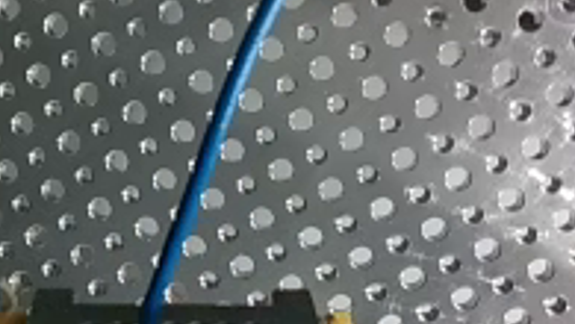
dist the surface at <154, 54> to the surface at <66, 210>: 7 centimetres
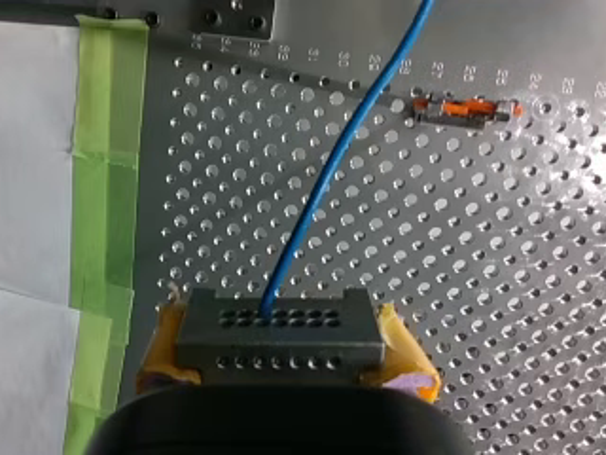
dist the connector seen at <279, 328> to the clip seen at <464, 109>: 29 centimetres
